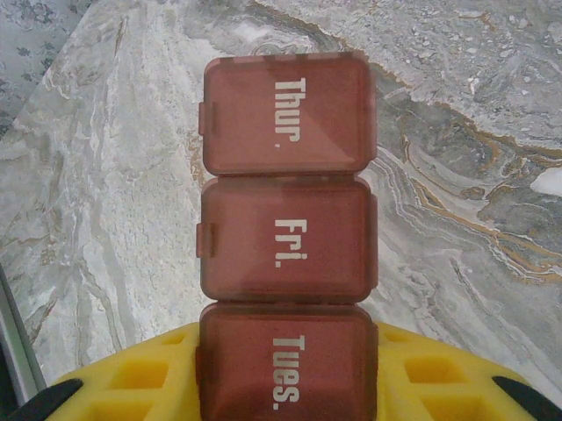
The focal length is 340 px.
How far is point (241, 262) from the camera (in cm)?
7.6
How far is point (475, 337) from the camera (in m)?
0.139
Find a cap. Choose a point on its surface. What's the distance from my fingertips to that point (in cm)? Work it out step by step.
Where the fingertips would meet: pixel (286, 340), depth ≈ 9.3 cm
Cap: pixel (279, 114), depth ≈ 7.7 cm
Forward = object depth - fingertip depth = 7.7 - 9.3 = -1.6 cm
Right of the fingertips ≈ -0.2 cm
Down from the fingertips ≈ -5.7 cm
Distance = √(forward² + right² + down²) = √((-1.6)² + (-0.2)² + (-5.7)²) = 5.9 cm
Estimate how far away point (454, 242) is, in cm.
15.3
